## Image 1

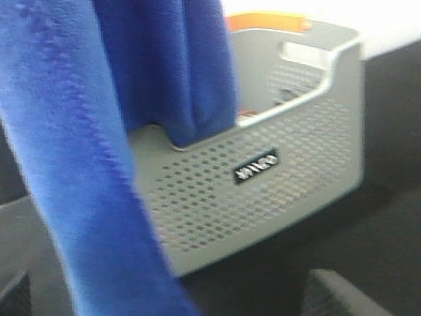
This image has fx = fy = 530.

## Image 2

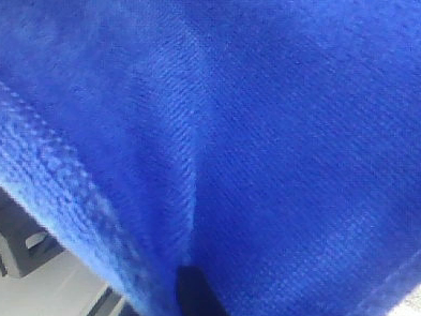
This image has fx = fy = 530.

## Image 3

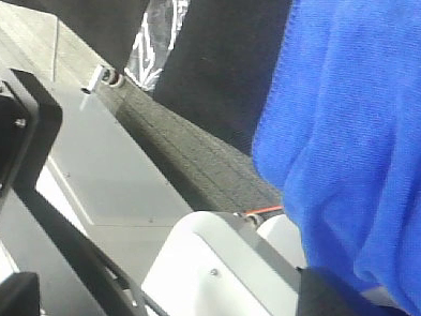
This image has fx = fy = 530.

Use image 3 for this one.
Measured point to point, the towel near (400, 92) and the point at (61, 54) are one hundred forty-four centimetres apart.
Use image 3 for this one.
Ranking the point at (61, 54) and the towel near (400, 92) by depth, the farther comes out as the point at (61, 54).
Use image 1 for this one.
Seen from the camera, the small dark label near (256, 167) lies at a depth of fifty centimetres.
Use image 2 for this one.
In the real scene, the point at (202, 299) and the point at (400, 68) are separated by seven centimetres, point to point.
